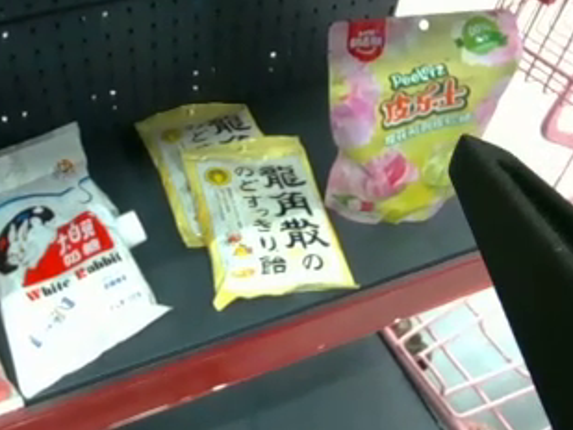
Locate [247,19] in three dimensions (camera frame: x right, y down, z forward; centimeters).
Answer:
(-4.4, -21.6, 66.5)

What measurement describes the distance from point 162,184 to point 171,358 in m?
0.194

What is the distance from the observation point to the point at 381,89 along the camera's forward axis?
54.8cm

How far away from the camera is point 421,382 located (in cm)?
95.2

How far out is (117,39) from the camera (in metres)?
0.600

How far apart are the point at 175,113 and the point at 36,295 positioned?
0.930 feet

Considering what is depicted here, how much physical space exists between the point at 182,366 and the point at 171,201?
0.171m

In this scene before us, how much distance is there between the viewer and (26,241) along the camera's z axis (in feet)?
1.660

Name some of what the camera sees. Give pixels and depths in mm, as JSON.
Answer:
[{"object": "white bag", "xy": [54, 273], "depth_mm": 502}, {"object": "pink-green pouch", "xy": [420, 115], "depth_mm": 574}]

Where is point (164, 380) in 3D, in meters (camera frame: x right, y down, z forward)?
(-0.105, 0.142, 0.515)

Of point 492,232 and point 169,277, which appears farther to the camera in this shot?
point 169,277

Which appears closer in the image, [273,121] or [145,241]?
[145,241]

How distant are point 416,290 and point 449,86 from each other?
194 mm

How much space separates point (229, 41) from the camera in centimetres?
67.2

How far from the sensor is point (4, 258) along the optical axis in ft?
1.618

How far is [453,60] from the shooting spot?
0.554 meters

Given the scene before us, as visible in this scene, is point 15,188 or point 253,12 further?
point 253,12

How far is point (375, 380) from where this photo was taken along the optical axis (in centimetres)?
96.8
